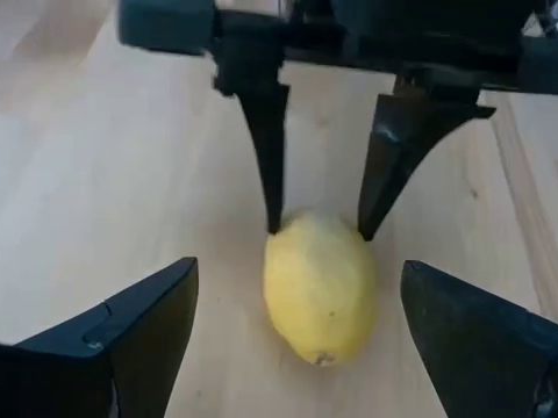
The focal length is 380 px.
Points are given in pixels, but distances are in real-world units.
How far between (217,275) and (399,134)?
122mm

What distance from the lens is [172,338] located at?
0.088 m

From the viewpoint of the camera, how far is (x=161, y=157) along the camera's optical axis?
244 millimetres

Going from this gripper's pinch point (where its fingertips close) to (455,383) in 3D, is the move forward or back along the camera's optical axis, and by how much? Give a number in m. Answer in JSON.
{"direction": "back", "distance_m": 0.031}

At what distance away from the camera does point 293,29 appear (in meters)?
0.150

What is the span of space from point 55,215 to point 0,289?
0.048 metres

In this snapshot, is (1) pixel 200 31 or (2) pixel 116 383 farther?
(1) pixel 200 31

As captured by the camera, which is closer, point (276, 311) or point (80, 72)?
point (276, 311)

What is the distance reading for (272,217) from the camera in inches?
7.48

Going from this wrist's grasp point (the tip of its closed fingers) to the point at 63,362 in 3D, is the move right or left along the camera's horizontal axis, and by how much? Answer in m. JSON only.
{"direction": "left", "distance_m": 0.032}

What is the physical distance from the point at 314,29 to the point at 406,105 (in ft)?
0.186

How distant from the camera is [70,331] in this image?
0.062 meters

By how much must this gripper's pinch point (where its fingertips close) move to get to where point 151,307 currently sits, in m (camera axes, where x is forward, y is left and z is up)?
(-0.035, 0.030, 0.000)

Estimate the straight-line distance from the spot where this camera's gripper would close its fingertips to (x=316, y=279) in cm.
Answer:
6.6

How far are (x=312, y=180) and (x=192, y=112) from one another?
100 mm

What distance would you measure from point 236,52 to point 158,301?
10.6 centimetres

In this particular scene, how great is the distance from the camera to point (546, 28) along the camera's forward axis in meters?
0.379

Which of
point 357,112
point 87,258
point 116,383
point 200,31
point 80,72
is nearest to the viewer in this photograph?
point 116,383

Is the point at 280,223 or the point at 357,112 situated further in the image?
the point at 357,112

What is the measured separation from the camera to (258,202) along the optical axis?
244 millimetres

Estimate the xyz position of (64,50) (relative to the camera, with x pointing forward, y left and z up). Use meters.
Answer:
(0.274, 0.162, 0.120)

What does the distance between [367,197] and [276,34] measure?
0.093 metres

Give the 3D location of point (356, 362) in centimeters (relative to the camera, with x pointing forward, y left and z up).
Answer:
(21.0, -4.3, -8.6)

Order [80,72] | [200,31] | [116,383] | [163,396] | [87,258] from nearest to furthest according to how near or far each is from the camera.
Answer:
[116,383], [163,396], [200,31], [87,258], [80,72]

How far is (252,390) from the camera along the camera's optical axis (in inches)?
7.51

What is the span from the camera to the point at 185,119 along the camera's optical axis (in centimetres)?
26.5

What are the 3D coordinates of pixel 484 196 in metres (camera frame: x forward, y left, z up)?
(0.289, -0.153, 0.009)
